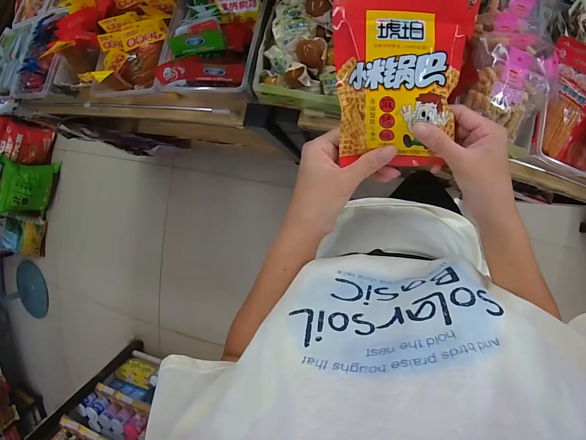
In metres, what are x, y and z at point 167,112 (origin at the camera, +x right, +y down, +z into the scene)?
(-0.264, -0.215, 0.626)

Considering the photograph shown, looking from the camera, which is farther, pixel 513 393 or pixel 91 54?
pixel 91 54

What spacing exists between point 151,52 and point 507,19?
0.574 metres

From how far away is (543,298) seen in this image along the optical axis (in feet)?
0.985

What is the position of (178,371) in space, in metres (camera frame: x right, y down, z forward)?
(-0.128, 0.156, 0.314)

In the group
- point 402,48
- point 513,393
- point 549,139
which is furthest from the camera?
point 549,139

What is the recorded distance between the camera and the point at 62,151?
5.324 ft

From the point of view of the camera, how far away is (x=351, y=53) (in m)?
0.265

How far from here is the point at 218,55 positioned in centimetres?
46.0

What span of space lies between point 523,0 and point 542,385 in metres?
0.490

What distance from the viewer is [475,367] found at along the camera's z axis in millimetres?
184

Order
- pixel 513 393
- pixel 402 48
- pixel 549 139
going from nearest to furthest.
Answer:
1. pixel 513 393
2. pixel 402 48
3. pixel 549 139

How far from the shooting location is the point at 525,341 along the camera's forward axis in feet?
0.660

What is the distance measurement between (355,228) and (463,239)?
15.8 centimetres

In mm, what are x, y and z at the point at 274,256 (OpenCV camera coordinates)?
(-20, 39, 357)

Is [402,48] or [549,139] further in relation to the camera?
[549,139]

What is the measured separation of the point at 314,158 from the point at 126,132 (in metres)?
0.905

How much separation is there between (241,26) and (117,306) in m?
1.706

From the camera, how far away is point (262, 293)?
0.372m

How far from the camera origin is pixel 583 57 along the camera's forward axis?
332 mm

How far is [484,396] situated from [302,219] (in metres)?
0.226

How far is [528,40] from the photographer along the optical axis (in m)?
0.340
